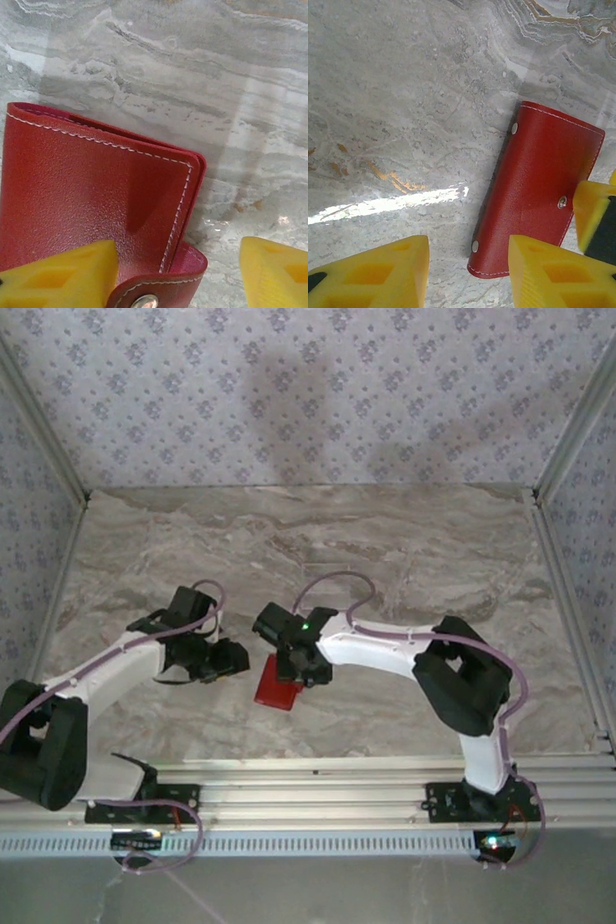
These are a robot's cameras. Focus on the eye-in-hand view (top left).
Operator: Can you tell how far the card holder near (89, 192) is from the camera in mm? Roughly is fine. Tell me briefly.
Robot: It's roughly 95 millimeters from the lens.
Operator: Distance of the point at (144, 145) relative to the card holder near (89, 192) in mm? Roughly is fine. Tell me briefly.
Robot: ~27 millimeters
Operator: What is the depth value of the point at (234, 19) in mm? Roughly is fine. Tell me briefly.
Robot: Approximately 88 millimeters.
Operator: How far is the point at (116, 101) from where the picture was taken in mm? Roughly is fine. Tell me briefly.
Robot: About 105 millimeters from the camera.
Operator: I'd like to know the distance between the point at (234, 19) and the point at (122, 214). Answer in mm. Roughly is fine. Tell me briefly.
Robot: Roughly 80 millimeters in a straight line.
